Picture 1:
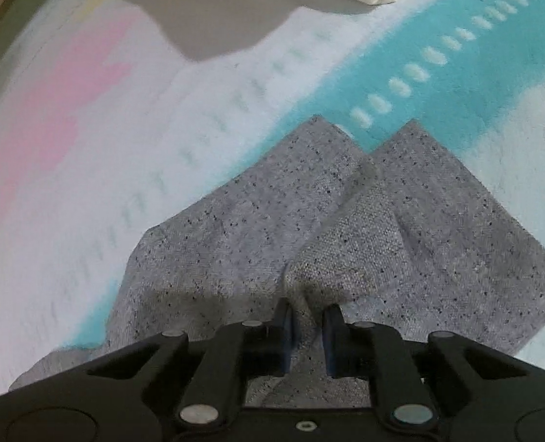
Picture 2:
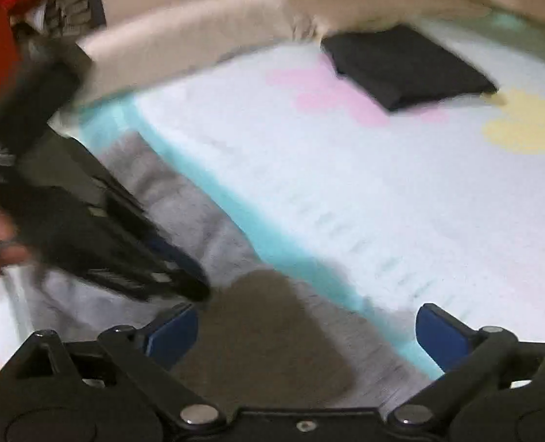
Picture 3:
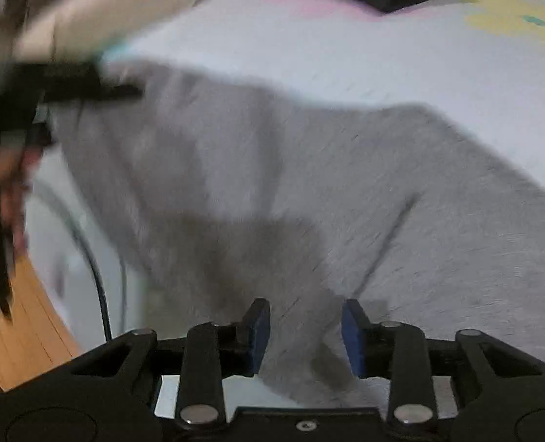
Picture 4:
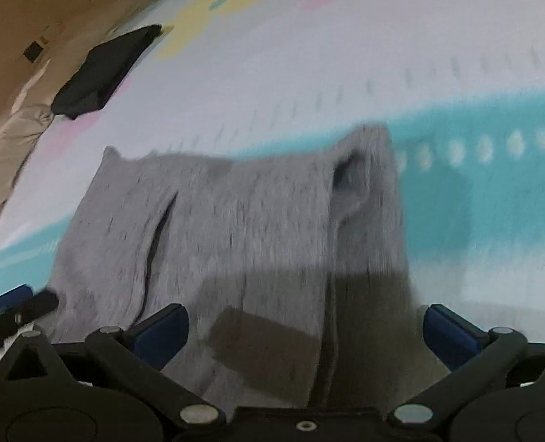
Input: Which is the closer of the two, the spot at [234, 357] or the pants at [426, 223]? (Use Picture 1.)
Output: The spot at [234, 357].
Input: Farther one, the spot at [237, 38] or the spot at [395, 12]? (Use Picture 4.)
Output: The spot at [237, 38].
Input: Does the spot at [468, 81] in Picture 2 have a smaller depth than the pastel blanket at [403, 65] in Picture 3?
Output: No.
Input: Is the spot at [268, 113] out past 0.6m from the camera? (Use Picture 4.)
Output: No.
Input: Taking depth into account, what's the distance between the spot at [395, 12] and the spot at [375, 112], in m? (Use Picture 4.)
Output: ~0.132m.
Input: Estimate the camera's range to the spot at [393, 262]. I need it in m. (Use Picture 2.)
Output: ~0.307m.
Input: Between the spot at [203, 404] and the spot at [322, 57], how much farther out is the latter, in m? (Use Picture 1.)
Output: ~0.187m.
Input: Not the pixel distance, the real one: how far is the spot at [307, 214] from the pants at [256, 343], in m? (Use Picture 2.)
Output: ~0.160m.
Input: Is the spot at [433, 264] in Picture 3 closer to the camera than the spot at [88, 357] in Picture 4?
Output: No.
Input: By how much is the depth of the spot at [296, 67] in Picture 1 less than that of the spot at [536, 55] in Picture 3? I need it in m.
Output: 0.081m.
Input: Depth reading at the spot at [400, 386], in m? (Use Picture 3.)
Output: ~0.065m.
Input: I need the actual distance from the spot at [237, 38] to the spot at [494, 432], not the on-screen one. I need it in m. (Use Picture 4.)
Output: ~0.438m.
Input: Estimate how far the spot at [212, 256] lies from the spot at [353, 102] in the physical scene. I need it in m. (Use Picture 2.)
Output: ~0.354m.
